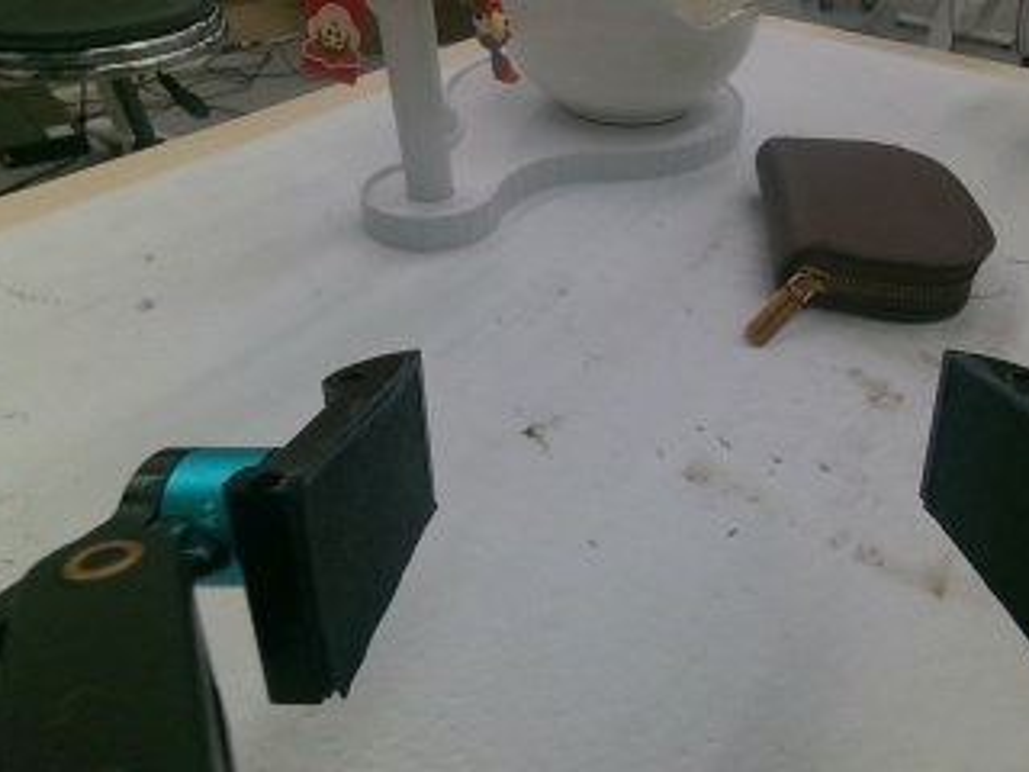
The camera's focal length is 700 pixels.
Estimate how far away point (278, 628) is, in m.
0.071
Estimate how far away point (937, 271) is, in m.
0.254
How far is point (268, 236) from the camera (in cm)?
29.3
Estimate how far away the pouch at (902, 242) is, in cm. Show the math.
Physical size ≈ 8.4 cm
Endpoints: (770, 242), (992, 242)
Size in pixels = 992 − 770 = 222 px
Depth = focal length × physical size / size in pixels = 700 × 8.4 / 222 = 26.5 cm
